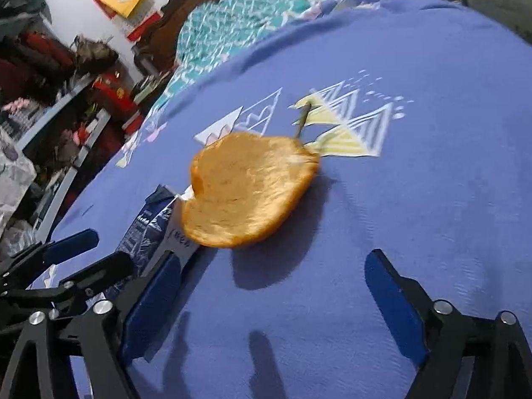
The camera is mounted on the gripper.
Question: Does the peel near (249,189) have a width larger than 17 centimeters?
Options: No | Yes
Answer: No

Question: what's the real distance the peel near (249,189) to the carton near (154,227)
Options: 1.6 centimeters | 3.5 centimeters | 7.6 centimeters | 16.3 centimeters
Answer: 7.6 centimeters

